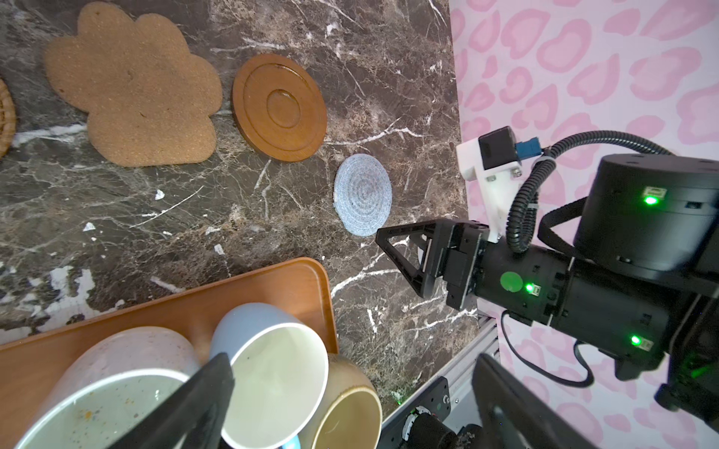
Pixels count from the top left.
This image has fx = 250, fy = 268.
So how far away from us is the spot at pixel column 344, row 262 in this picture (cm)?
34.5 cm.
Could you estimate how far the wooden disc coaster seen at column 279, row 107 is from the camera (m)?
0.284 m.
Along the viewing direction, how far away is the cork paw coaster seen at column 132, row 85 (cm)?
21.0 cm.
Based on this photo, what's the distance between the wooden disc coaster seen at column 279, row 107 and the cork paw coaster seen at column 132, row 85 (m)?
0.127 m.
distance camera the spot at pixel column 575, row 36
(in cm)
41.4 cm.
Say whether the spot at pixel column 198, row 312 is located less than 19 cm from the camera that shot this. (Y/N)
N.
